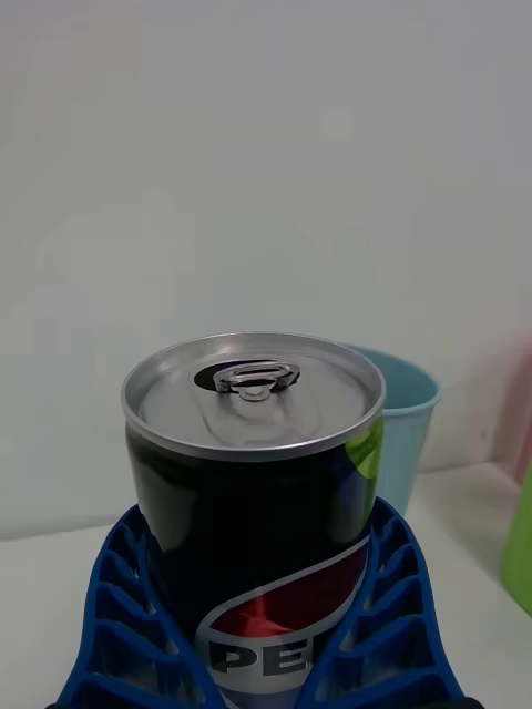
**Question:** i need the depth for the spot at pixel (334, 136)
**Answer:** About 16.8 in from the camera.

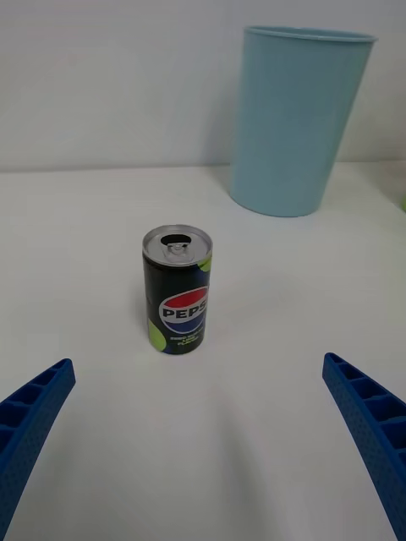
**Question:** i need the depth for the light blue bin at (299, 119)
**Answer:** About 15.9 in from the camera.

